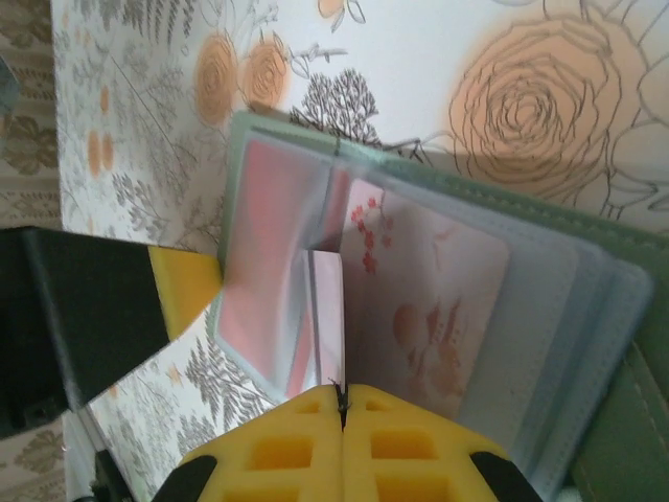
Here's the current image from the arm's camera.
Query: What's the distance to the card located at (326, 314) from the camera position?
Result: 11.9 cm
Query: The point at (120, 344) is further than the point at (522, 287) by how much?
Result: 5.0 cm
Query: Given the point at (239, 232) and the point at (420, 75), return the one closer to the camera.
Result: the point at (420, 75)
Query: The point at (649, 40) and the point at (81, 275): which is further from the camera?
Result: the point at (81, 275)
Query: In this picture, how far from the camera is the point at (446, 282)?
Result: 9.9 cm
Query: Could you tell me how far apart the card located at (326, 314) and the point at (446, 282) really are?
Result: 3.7 cm
